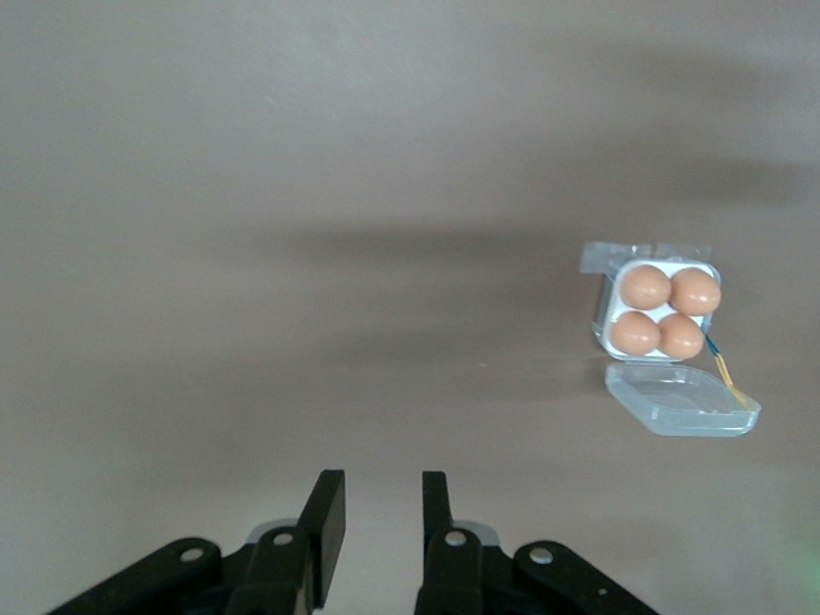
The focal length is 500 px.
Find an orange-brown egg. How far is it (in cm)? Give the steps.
Position in the image: (682, 336)
Edges: (682, 314), (682, 359)
Apparent span = 359 − 314 = 45 px
Physical span ≈ 4.2 cm
Depth = focal length × physical span / apparent span = 500 × 4.2 / 45 = 46.7 cm
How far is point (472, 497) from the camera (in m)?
0.562
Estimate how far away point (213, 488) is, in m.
0.527
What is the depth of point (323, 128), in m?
0.415
